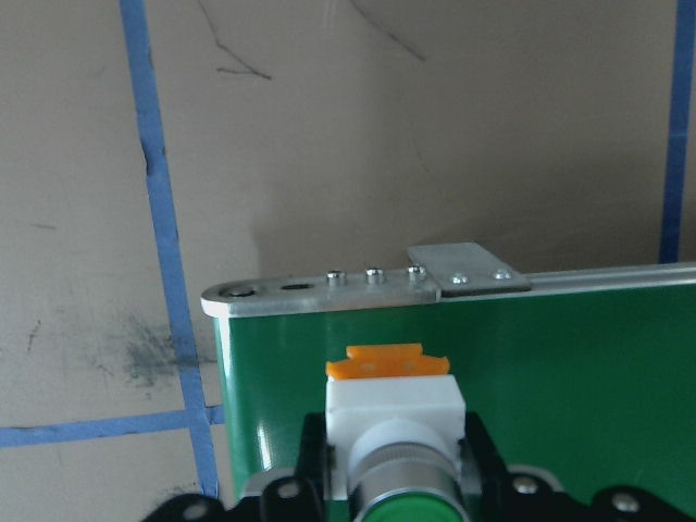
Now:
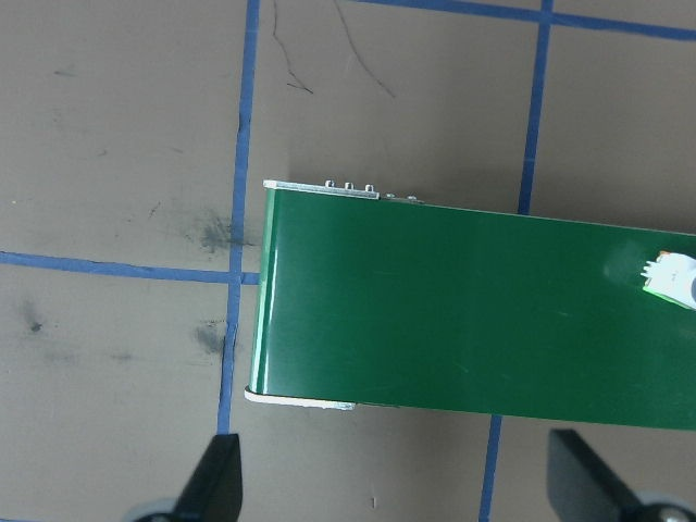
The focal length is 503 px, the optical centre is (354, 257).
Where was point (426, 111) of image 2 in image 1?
[486, 76]
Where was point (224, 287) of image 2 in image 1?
[183, 434]
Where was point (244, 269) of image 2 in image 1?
[209, 401]
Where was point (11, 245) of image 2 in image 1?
out of view
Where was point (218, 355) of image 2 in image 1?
out of view
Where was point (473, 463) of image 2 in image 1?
out of view
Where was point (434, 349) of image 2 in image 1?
out of view
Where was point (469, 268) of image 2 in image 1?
[628, 392]
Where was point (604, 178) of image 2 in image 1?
out of view
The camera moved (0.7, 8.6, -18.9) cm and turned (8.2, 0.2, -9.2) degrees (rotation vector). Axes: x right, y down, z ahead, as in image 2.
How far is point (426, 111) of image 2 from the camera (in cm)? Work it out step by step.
Same point in image 1: (486, 76)
Lens distortion: small
Corrected for the turn = (486, 76) rotated by (-8.2, -0.2, 9.2) degrees = (500, 176)
Disparity in x = 500 - 426 = 74 px
Pixels from centre = 500 - 354 = 146 px
Depth = (focal length * move right - pixels from centre * move ahead) / disparity = (503 * 0.7 - 146 * (-18.9)) / 74 = (352.1 - (-2759.4)) / 74 = 3111.5 / 74 = 42.0 cm
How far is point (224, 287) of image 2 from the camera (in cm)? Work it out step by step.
Same point in image 1: (183, 434)
Lens distortion: small
Corrected for the turn = (183, 434) rotated by (-8.2, -0.2, 9.2) degrees = (137, 487)
Disparity in y = 487 - 287 = 200 px
Pixels from centre = 487 - 257 = 230 px
Depth = (focal length * move down - pixels from centre * move ahead) / disparity = (503 * 8.6 - 230 * (-18.9)) / 200 = (4325.8 - (-4347)) / 200 = 8672.8 / 200 = 43.4 cm
